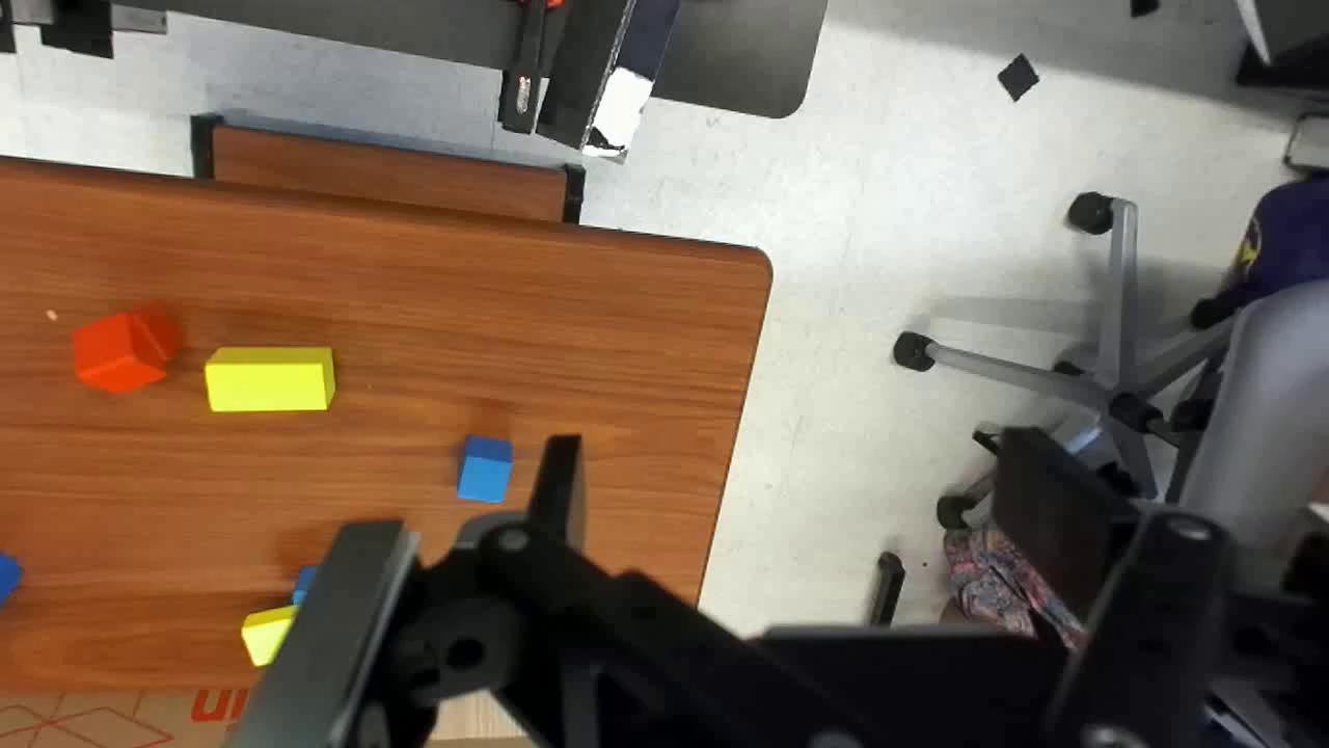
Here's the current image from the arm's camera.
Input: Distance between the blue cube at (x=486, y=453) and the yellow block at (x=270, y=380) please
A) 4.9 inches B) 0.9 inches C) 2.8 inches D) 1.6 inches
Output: A
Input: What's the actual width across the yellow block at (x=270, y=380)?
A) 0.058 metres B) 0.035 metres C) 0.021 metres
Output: B
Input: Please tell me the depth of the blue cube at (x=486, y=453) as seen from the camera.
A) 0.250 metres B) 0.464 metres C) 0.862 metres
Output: B
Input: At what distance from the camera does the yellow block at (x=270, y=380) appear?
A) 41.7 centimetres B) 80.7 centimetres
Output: A
